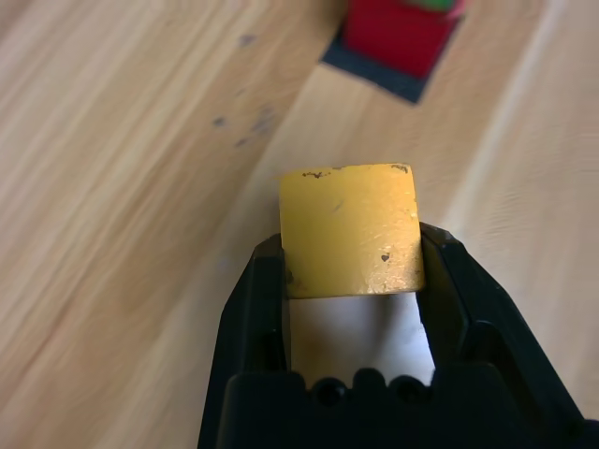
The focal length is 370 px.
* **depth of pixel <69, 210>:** 0.156 metres
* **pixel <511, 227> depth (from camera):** 0.153 metres
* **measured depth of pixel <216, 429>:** 0.064 metres
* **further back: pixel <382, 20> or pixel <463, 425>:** pixel <382, 20>
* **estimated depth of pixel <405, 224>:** 0.108 metres
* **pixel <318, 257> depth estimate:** 0.108 metres
